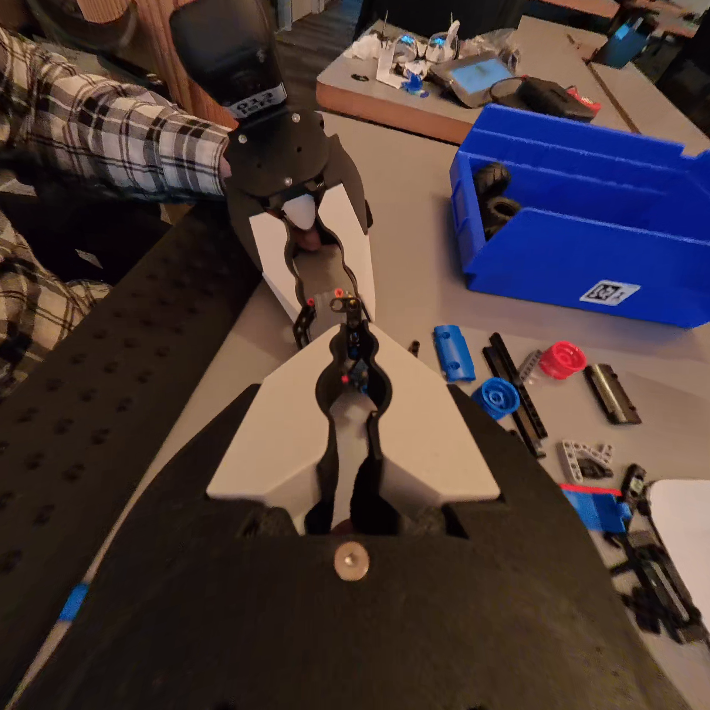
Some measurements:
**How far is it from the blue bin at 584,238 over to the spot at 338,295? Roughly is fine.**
About 224 millimetres.

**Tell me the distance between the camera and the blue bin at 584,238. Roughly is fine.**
Around 246 millimetres.

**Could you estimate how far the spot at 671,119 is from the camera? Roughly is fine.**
Roughly 651 millimetres from the viewpoint.

